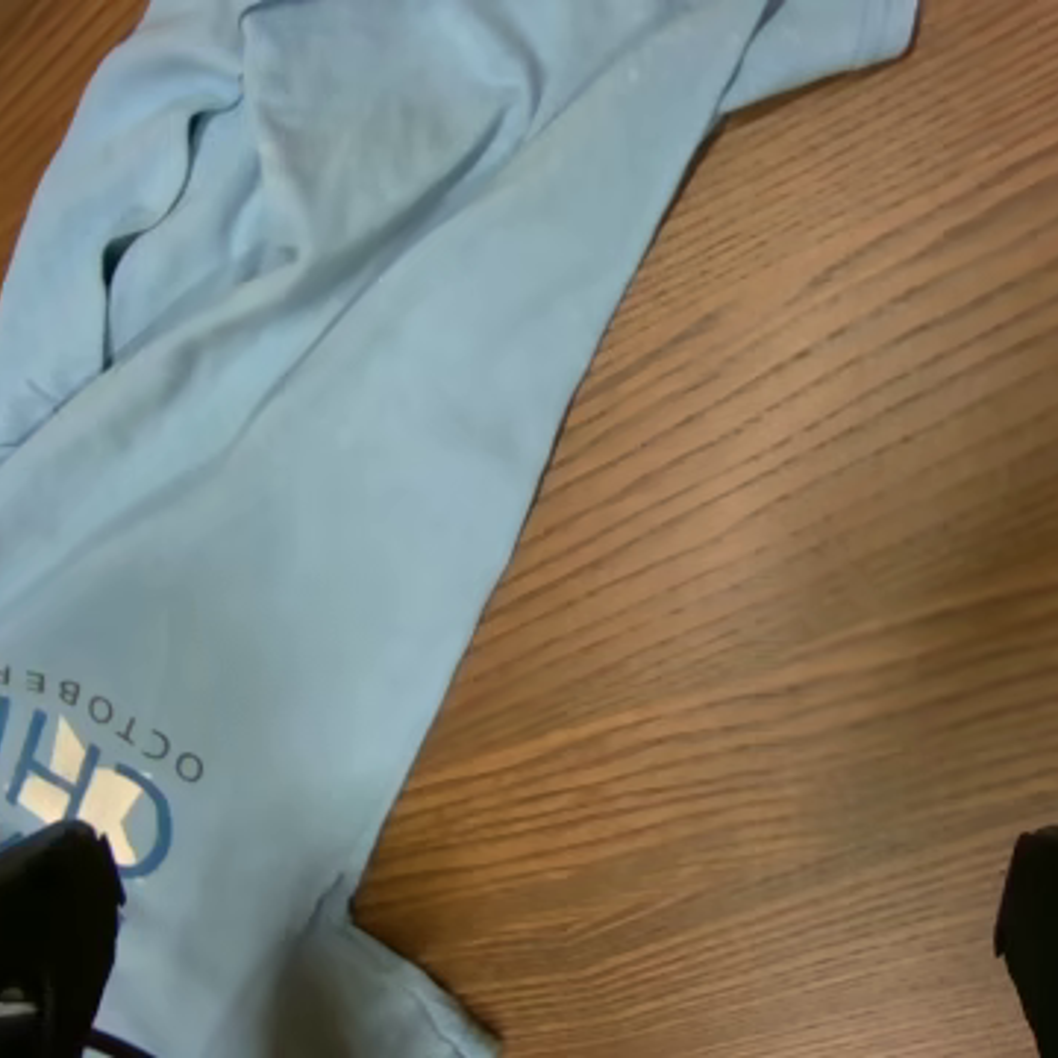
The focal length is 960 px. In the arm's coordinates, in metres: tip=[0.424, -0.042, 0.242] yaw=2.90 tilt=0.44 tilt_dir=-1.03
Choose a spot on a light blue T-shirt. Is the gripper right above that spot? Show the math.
Light blue T-shirt: at (113, 627)
Spot straight below the gripper: (789, 546)
Offset right in the picture ~ -0.302 m
Offset up in the picture ~ -0.055 m
Picture right, in the arm's axes = (cos(yaw), sin(yaw)) = (cos(2.90), sin(2.90)) = (-0.971, 0.239)
Picture up, in the arm's axes = (-sin(yaw), cos(yaw)) = (-0.239, -0.971)
Move = offset right * picture right + offset up * picture up = -0.302 * (-0.971, 0.239) + (-0.055) * (-0.239, -0.971) = (0.306, -0.019) m
Target = tip + move = (0.424, -0.042) + (0.306, -0.019) = (0.730, -0.061) m
Distance to move = sqrt(0.306**2 + (-0.019)**2) = 0.307 m
Lined up (within 0.02 m)? 0.307 >= 0.02, so no
